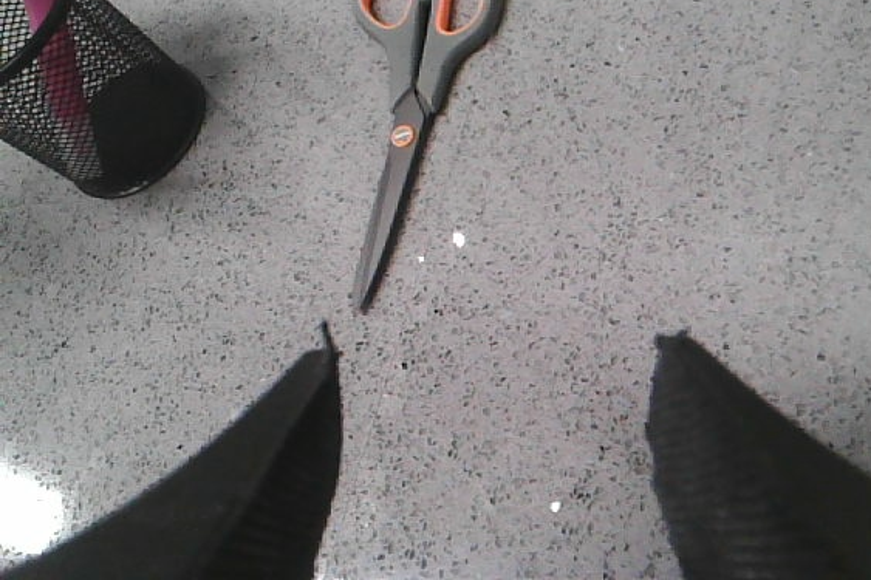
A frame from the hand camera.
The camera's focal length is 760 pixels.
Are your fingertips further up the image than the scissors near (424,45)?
No.

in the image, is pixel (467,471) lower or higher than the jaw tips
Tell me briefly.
Pixel (467,471) is lower in the image.

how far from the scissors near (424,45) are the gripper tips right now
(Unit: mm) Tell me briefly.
Something like 263 mm.

